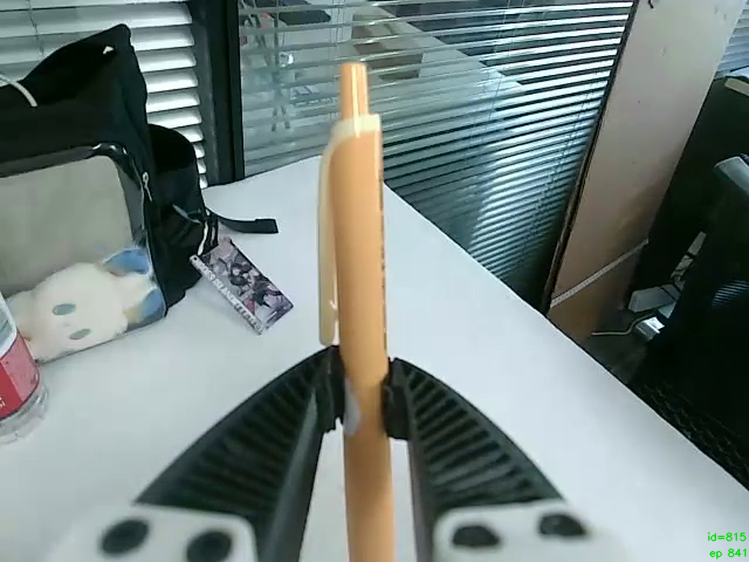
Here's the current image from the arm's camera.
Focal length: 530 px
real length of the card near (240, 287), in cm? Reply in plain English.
About 9.6 centimeters.
